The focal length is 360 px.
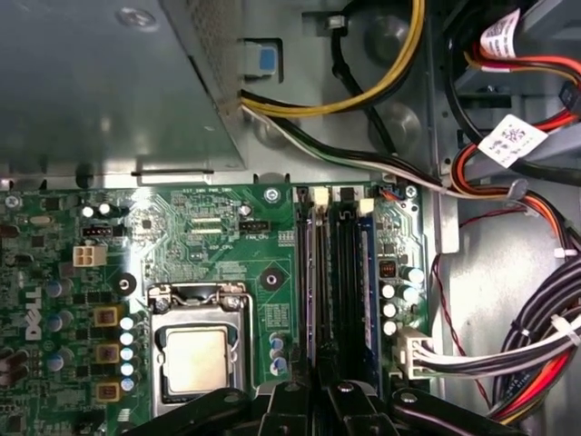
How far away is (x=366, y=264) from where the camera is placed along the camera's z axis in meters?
0.162

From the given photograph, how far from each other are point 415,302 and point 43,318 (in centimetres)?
19.0

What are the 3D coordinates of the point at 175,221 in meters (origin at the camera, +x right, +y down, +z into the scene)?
(-0.059, -0.001, 0.186)

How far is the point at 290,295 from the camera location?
18.5 centimetres

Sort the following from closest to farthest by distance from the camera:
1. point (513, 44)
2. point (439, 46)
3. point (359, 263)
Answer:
1. point (513, 44)
2. point (359, 263)
3. point (439, 46)

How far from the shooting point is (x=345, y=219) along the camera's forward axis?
17.5cm

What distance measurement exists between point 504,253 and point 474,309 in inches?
1.44

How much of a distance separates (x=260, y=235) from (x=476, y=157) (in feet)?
0.358

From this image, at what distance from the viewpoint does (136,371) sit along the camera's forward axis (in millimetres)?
179

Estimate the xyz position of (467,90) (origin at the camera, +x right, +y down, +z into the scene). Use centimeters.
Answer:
(9.6, -7.1, 19.1)

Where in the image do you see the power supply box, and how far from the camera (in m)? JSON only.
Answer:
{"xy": [100, 83], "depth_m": 0.083}

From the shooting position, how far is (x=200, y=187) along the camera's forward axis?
7.37 inches

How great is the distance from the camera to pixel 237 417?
0.095m

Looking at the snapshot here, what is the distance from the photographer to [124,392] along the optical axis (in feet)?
0.585

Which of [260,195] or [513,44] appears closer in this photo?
[513,44]

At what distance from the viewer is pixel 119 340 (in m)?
0.180

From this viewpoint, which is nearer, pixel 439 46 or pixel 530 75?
pixel 530 75

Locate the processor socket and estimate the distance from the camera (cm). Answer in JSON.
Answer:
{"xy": [195, 359], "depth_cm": 17.7}

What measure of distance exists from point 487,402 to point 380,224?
0.117m
